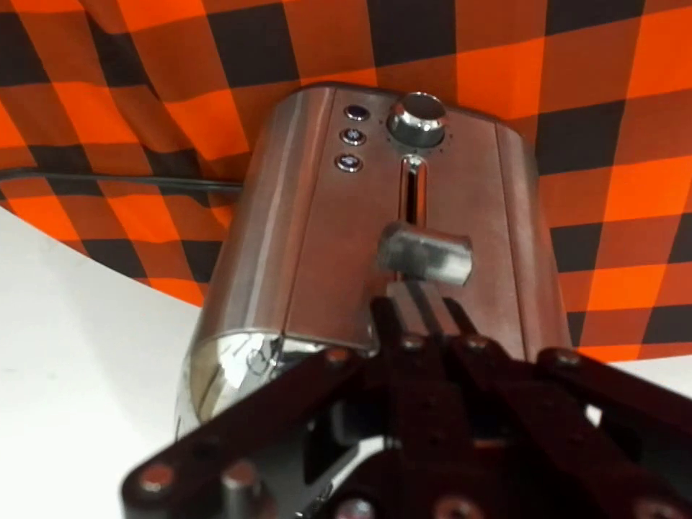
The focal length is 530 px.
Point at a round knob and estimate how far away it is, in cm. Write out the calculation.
Location: (417, 119)
Edges: (388, 118), (444, 122)
Size in pixels = √((444 − 388)² + (122 − 118)²) = 56 px
Actual size ≈ 2.4 cm
Distance = focal length × actual size / size in pixels = 530 × 2.4 / 56 = 22.7 cm
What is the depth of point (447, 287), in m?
0.189
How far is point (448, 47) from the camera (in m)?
0.250
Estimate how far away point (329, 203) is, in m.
0.207
